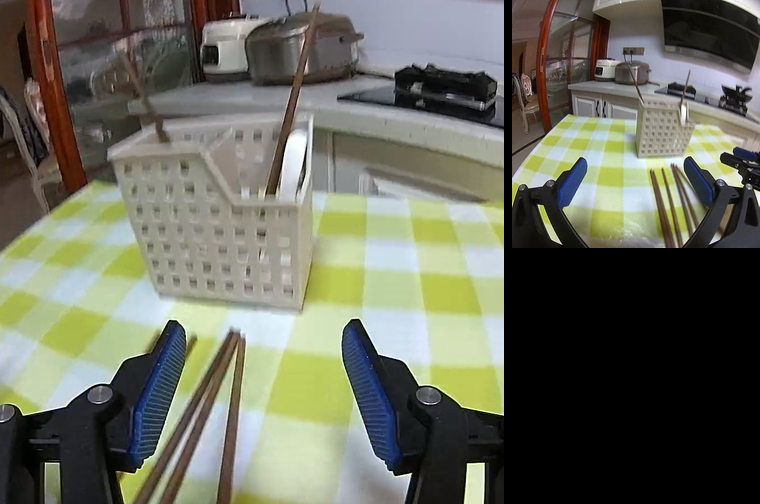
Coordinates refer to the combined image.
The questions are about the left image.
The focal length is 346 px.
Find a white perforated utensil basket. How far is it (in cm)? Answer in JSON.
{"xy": [220, 232], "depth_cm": 26.3}
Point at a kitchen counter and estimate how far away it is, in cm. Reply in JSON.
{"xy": [456, 122], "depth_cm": 45.8}
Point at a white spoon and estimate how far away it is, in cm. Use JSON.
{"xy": [295, 166], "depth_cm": 26.9}
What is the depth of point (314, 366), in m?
0.24
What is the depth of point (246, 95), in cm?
79.0
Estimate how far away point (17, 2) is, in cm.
298.6
